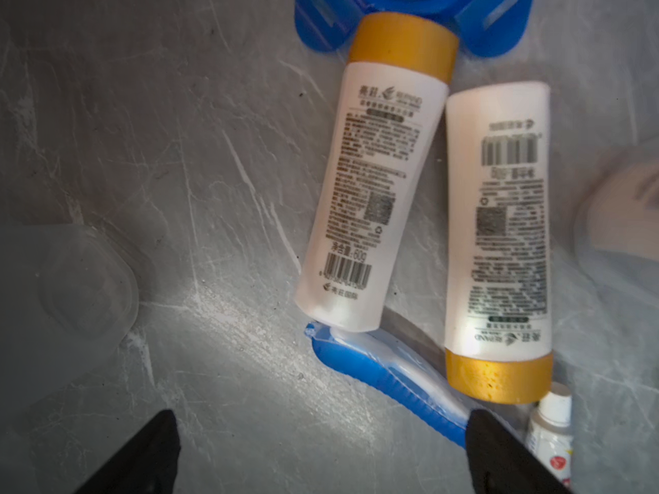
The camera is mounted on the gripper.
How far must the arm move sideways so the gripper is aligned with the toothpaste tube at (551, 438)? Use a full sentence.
To be in line with the toothpaste tube at (551, 438), the fingertips should slide 97 millimeters to the right.
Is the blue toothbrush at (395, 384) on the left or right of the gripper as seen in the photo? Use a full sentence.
Relative to the gripper, the blue toothbrush at (395, 384) is on the right.
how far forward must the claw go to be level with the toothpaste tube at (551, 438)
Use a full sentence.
The toothpaste tube at (551, 438) lies ahead of the gripper tips, along the gripper axis, by 33 millimeters.
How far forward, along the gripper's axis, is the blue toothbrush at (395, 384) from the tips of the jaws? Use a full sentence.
The gripper's remaining advance to be level with the blue toothbrush at (395, 384) is 49 millimeters.
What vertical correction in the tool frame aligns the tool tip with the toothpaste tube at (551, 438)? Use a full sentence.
In the end effector frame, the vertical misalignment between the approach axis and the toothpaste tube at (551, 438) is 51 millimeters down.
